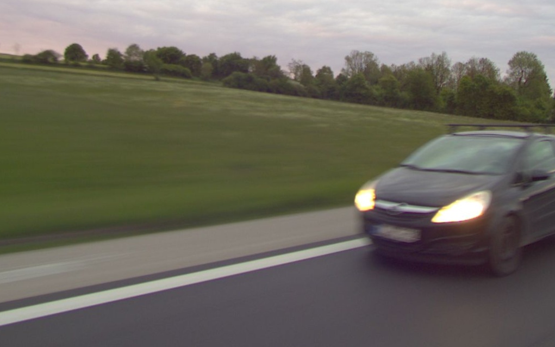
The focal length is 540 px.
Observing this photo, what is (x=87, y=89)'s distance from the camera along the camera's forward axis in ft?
198

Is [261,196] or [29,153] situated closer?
[261,196]

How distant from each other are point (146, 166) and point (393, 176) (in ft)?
34.4

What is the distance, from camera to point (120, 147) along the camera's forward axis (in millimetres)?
19235

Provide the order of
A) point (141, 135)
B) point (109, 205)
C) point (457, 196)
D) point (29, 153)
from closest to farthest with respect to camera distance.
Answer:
point (457, 196) < point (109, 205) < point (29, 153) < point (141, 135)

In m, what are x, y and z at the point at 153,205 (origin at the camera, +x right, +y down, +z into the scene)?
(-1.94, 0.47, 8.39)

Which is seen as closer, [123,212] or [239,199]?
[123,212]

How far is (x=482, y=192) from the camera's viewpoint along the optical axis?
573cm

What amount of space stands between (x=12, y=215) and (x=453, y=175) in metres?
5.55

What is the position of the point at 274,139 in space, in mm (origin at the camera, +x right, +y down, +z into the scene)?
(-174, -1689, 27512)

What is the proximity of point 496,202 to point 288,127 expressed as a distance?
1187 inches

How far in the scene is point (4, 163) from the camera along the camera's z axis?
13.6 m

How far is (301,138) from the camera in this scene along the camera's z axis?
28900 mm

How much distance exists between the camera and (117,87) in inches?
2796

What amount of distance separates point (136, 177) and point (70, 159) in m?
2.17

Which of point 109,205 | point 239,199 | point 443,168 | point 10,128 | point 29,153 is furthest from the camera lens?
point 10,128

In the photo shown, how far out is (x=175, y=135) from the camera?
23.3 metres

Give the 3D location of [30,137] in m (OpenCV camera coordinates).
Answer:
(-8.72, -1.23, 18.71)

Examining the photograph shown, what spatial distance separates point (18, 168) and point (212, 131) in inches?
621

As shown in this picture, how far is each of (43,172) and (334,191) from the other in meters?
7.59

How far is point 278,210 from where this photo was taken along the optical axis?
9564 millimetres

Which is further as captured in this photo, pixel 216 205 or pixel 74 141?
pixel 74 141

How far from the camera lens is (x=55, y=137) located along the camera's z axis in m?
19.4
